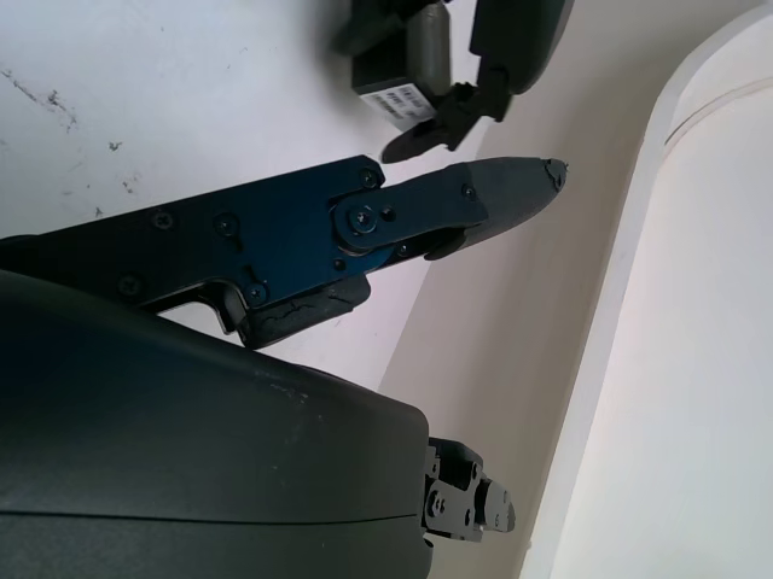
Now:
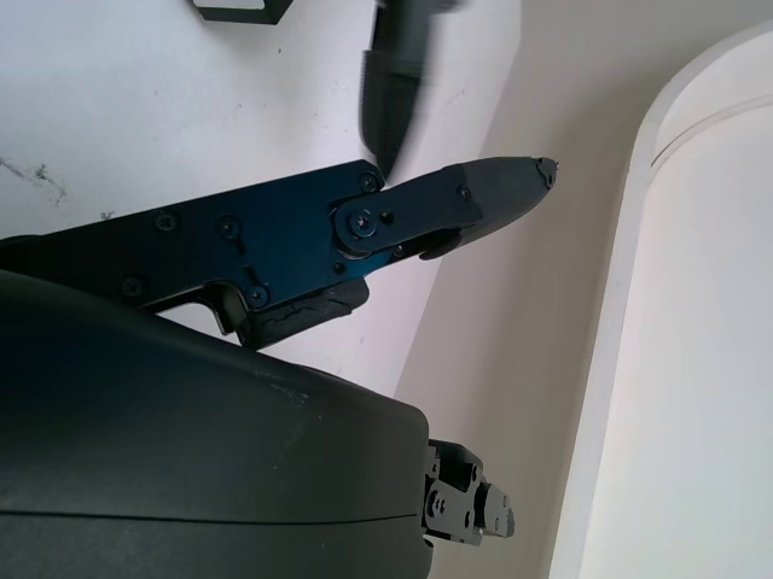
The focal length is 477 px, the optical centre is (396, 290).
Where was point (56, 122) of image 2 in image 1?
[67, 51]
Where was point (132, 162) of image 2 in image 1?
[139, 96]
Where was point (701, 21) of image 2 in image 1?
out of view
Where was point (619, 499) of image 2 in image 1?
[607, 465]
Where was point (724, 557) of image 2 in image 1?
[705, 524]
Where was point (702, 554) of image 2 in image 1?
[684, 520]
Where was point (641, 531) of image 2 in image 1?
[627, 495]
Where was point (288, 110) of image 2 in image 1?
[294, 57]
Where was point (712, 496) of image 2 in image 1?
[699, 466]
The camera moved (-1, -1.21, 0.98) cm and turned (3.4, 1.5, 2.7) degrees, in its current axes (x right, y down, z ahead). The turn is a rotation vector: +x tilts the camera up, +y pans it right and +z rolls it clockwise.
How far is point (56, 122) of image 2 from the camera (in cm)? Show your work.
In image 1: (67, 51)
Lens distortion: small
Without the rotation = (67, 51) rotated by (-3.4, -1.5, -2.7) degrees = (47, 97)
Parallax in y = 97 - 122 = -25 px
Pixels from centre = 97 - 290 = -193 px
Depth = (focal length * move down - pixels from centre * move ahead) / parallax = (477 * (-1.21) - (-193) * 0.98) / (-25) = (-577.17 - (-189.14)) / (-25) = -388.03 / (-25) = 15.5 cm
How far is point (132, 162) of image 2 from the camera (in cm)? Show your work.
In image 1: (139, 96)
Lens distortion: small
Without the rotation = (139, 96) rotated by (-3.4, -1.5, -2.7) degrees = (120, 138)
Parallax in y = 138 - 162 = -24 px
Pixels from centre = 138 - 290 = -152 px
Depth = (focal length * move down - pixels from centre * move ahead) / parallax = (477 * (-1.21) - (-152) * 0.98) / (-24) = (-577.17 - (-148.96)) / (-24) = -428.21 / (-24) = 17.8 cm
